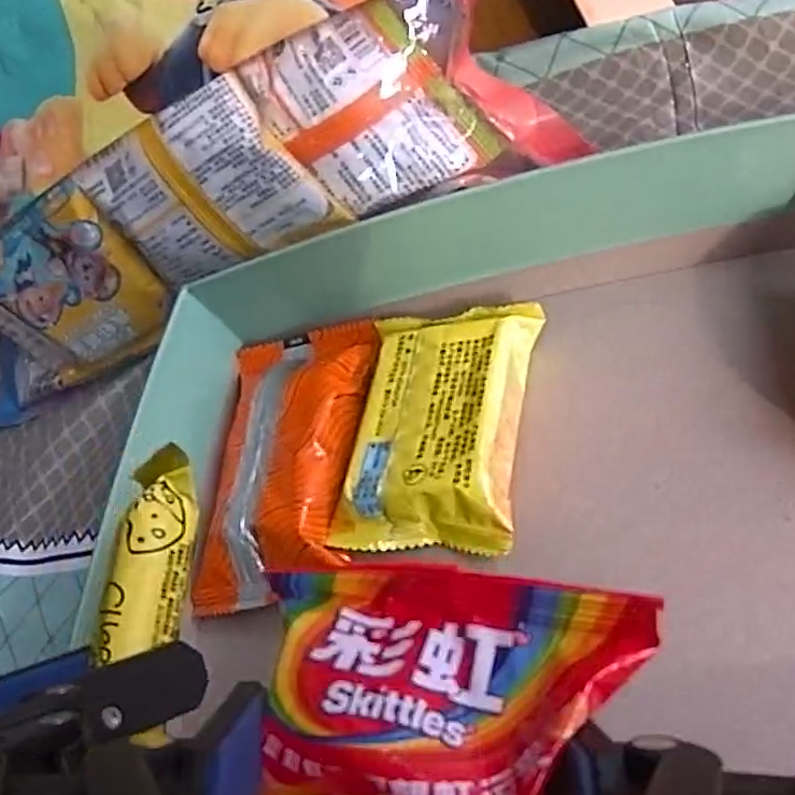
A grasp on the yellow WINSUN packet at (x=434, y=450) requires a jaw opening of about 2.1 inches.
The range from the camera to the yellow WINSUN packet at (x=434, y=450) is 9.9 inches.
